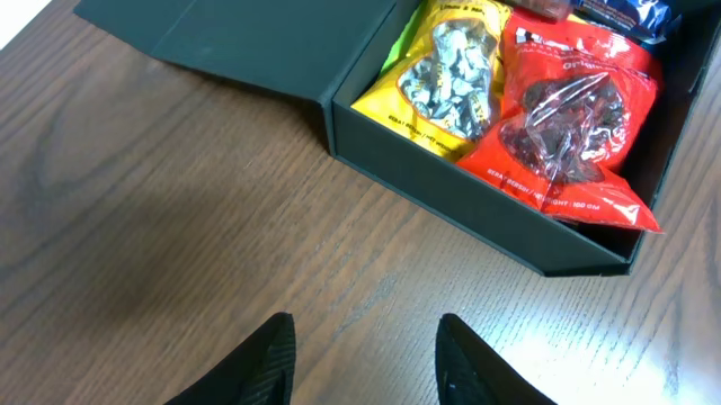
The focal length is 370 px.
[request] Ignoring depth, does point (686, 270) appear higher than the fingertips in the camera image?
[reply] yes
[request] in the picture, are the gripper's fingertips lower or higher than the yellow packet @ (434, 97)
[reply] lower
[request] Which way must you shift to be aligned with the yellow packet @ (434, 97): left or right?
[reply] right
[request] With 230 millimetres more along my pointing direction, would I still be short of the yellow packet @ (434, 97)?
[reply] no
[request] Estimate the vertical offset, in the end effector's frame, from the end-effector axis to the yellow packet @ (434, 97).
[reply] 31 millimetres up
